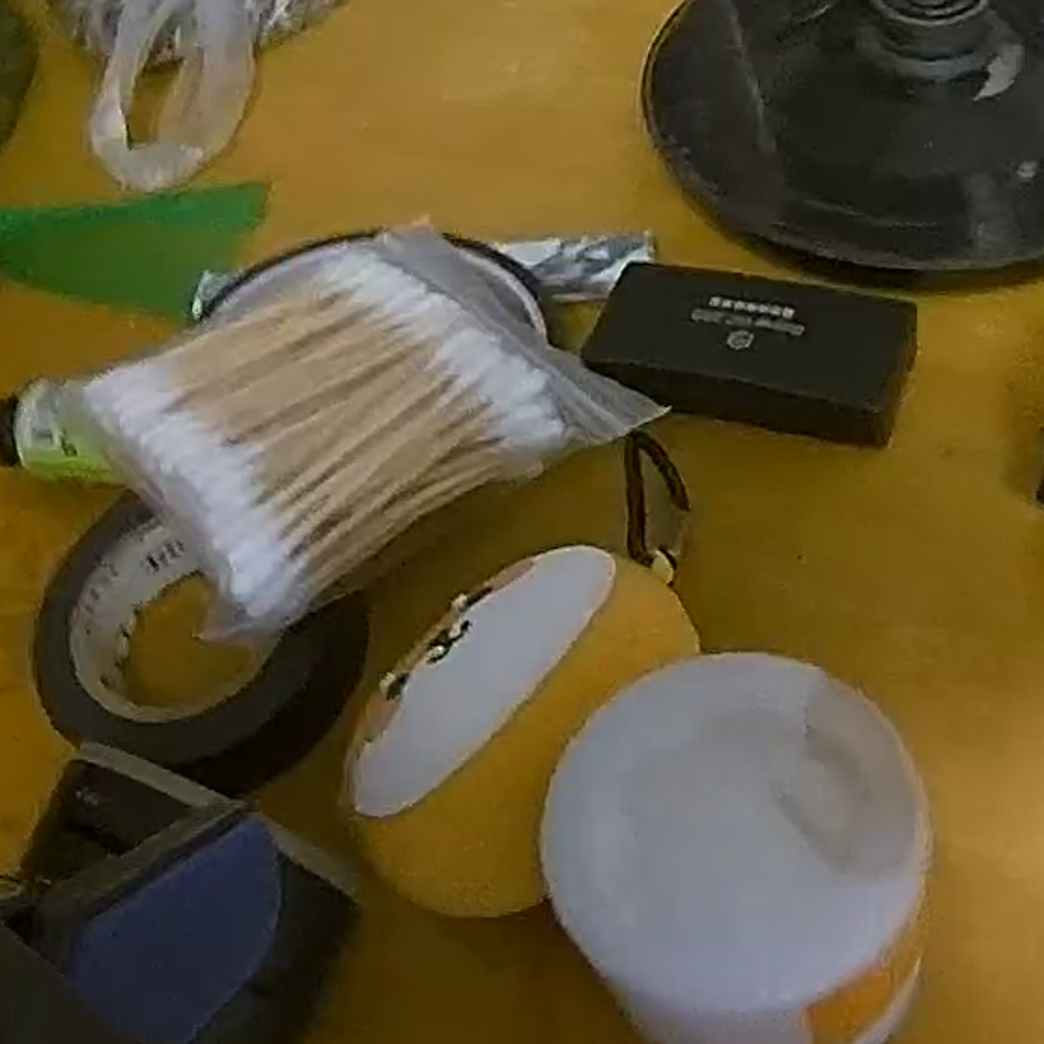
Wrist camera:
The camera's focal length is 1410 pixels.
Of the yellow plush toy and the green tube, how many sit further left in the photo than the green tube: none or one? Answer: none
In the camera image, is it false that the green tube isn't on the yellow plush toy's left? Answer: yes
